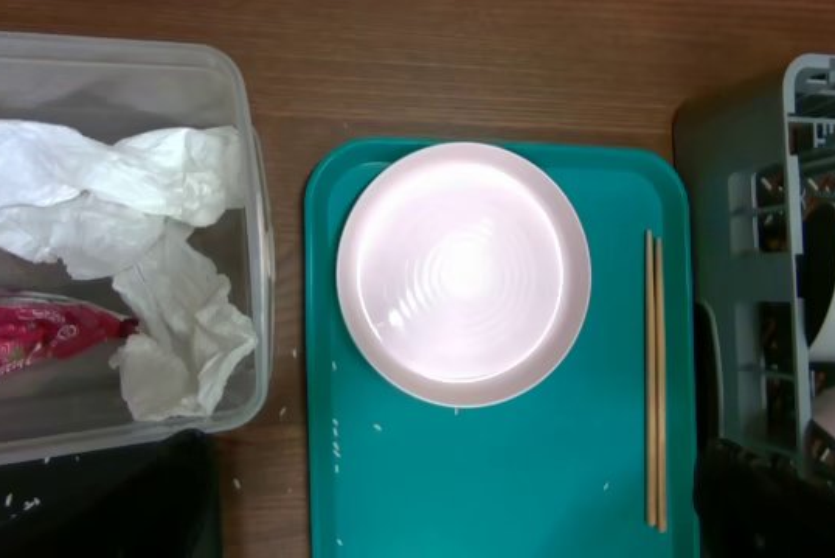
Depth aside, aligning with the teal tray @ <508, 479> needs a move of 4 centimetres to the right and 23 centimetres down.
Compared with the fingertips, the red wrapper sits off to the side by 21 centimetres to the left.
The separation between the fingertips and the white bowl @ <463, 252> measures 29 centimetres.
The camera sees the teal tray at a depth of 38 centimetres.
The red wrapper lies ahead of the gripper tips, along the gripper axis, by 14 centimetres.
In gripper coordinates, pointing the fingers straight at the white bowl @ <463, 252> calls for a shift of 1 centimetre to the right and 8 centimetres down.
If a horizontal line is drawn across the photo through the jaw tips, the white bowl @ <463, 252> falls above it.
